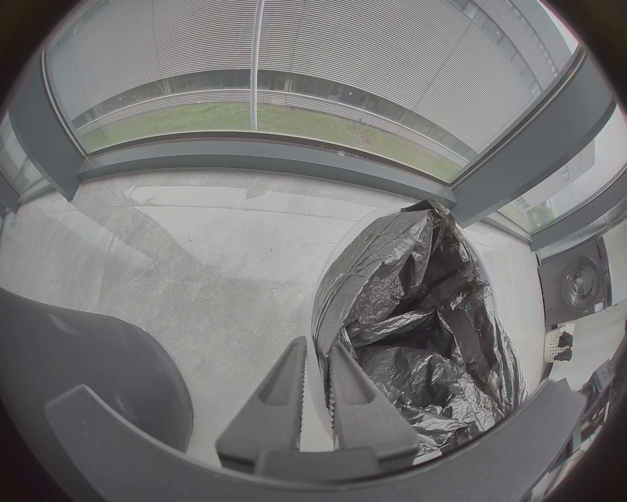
Give me the depth of pixel column 341, row 151.
A. 71cm
B. 119cm
C. 42cm
Answer: C
Please tell me the depth of pixel column 221, row 299 as seen from the camera.
A. 14cm
B. 28cm
Answer: B
Estimate the distance between the camera and pixel column 265, row 191.
A. 37cm
B. 73cm
Answer: A
